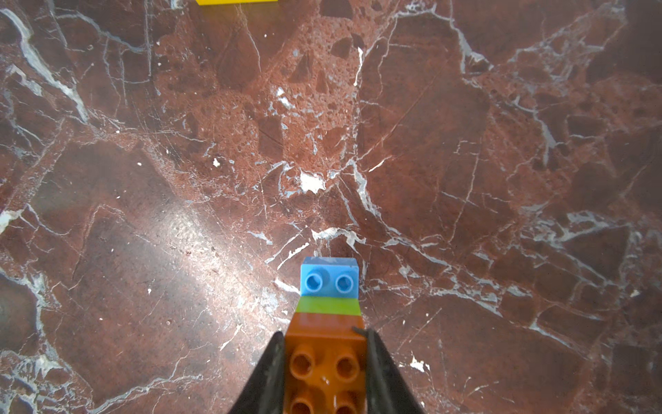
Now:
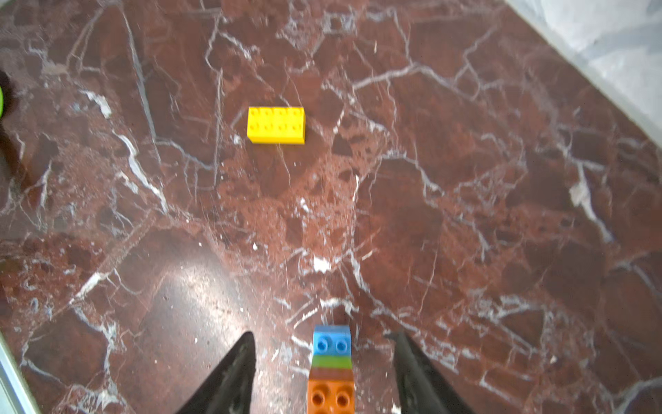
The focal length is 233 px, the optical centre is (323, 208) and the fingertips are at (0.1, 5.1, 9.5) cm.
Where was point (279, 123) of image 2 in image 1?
out of view
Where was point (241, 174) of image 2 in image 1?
[186, 56]
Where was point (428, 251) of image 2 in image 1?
[466, 154]
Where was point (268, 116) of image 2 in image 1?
out of view
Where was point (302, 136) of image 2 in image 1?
out of view
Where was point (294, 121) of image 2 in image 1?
out of view
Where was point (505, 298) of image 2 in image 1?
[574, 216]
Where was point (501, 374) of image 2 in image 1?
[560, 315]
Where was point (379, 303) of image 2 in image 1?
[393, 231]
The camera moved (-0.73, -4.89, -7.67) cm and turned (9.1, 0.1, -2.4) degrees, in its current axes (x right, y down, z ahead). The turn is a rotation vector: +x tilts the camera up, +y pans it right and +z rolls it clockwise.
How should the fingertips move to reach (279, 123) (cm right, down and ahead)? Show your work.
Match in image 1: out of view, so can't triangulate
Depth by eye ≈ 26.5 cm
Right of the camera ≈ -5.0 cm
Down from the camera ≈ -9.1 cm
Offset = (right, down, depth) - fingertips = (-5.0, -9.1, 26.5) - (0.1, 5.1, 9.5) = (-5.1, -14.2, 17.0) cm
Between the fingers? no
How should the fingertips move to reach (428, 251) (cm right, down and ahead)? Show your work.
Match in image 1: (466, 154)
Lens distortion: small, but non-square pixels can throw off triangulation
Depth by eye ≈ 25.8 cm
Right of the camera ≈ 11.7 cm
Down from the camera ≈ 4.4 cm
Offset = (right, down, depth) - fingertips = (11.7, 4.4, 25.8) - (0.1, 5.1, 9.5) = (11.6, -0.7, 16.3) cm
Between the fingers? no
